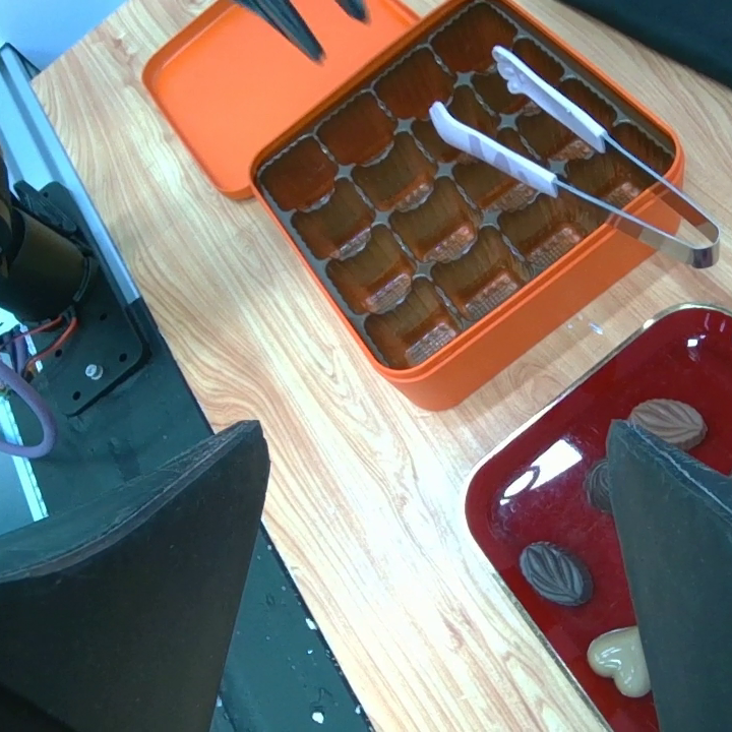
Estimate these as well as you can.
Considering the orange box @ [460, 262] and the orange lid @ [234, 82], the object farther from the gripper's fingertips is the orange lid.
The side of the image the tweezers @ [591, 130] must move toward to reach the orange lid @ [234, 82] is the left.
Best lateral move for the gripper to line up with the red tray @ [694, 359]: right.
